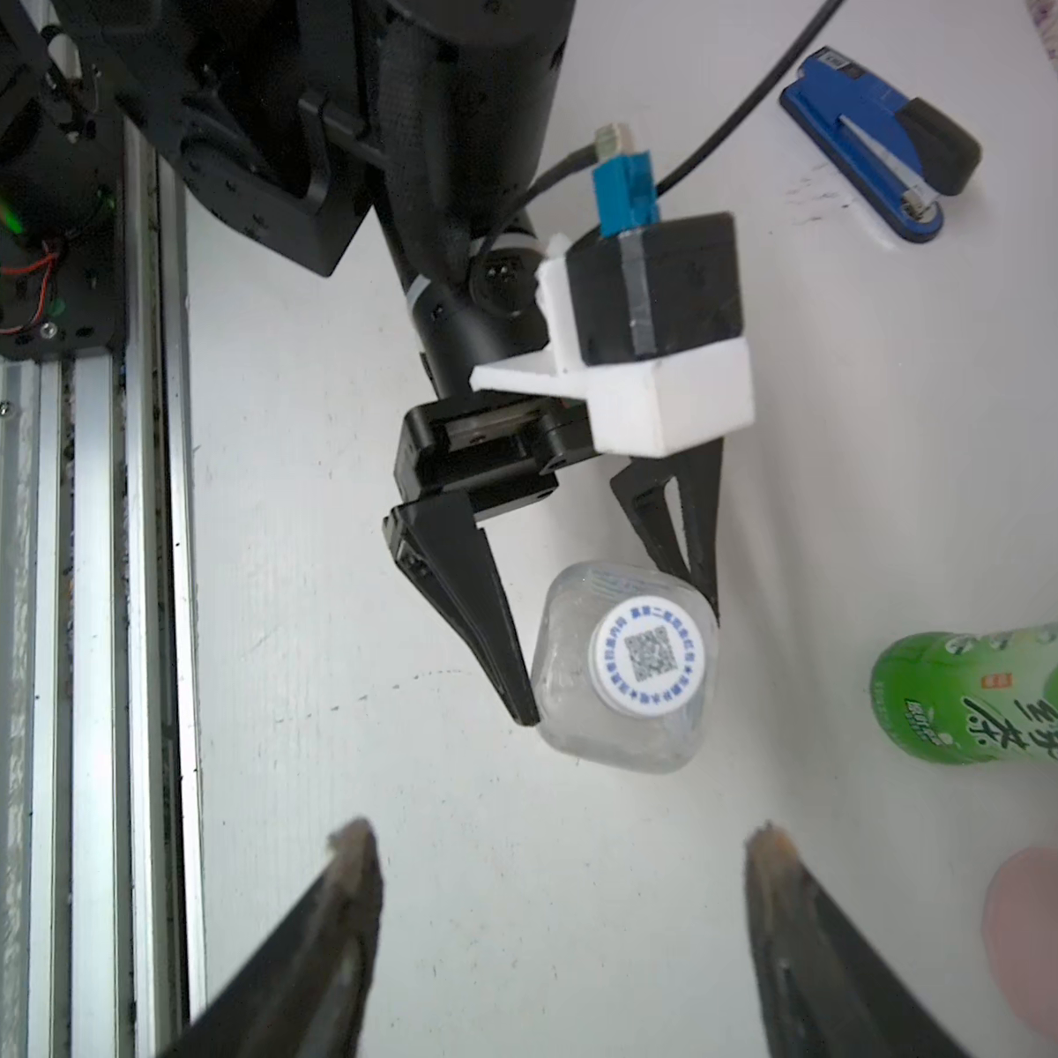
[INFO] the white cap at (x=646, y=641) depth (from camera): 0.154 m
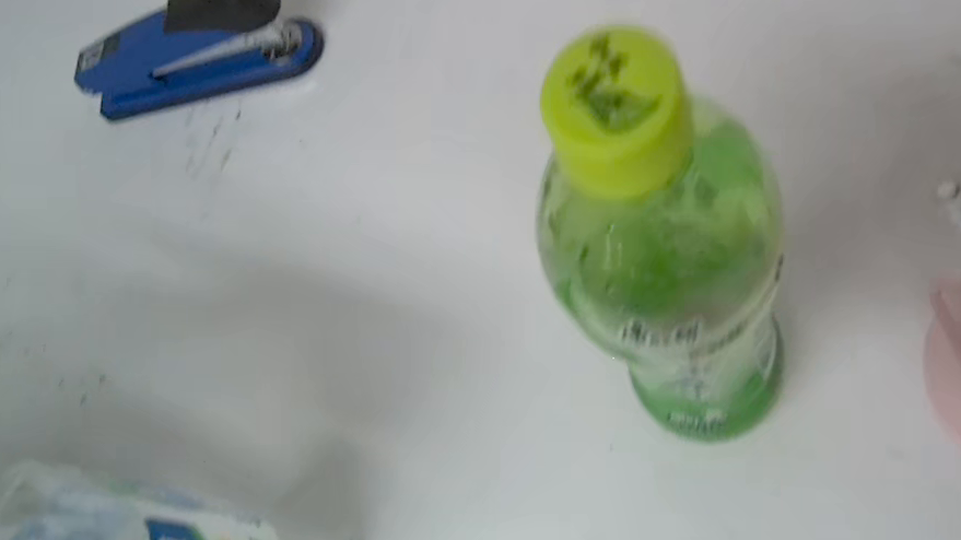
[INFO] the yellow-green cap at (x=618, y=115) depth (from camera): 0.179 m
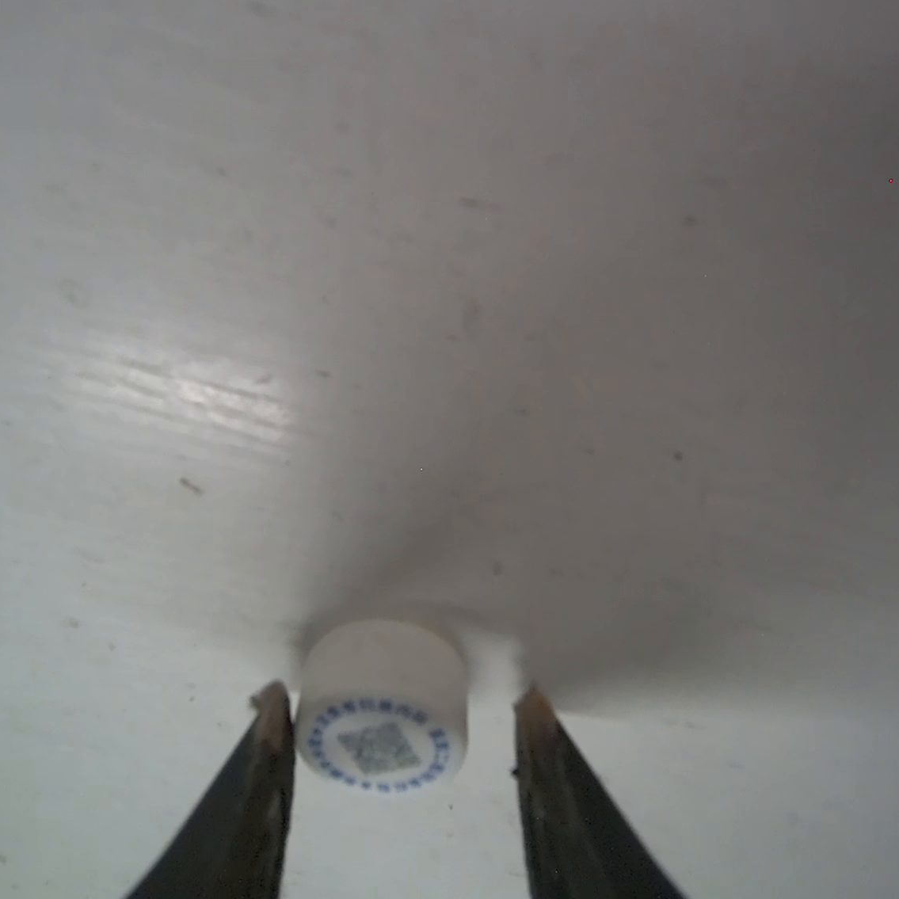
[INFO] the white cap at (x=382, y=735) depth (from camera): 0.084 m
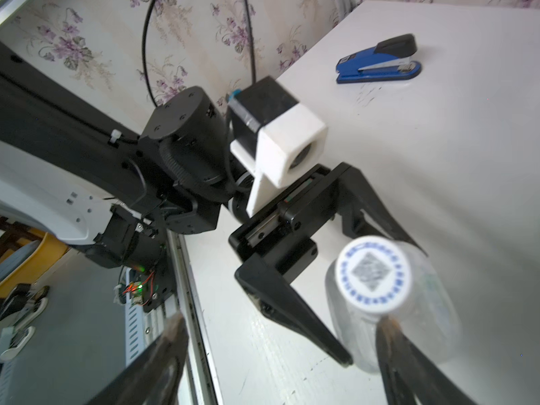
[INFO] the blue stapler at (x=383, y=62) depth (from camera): 0.419 m
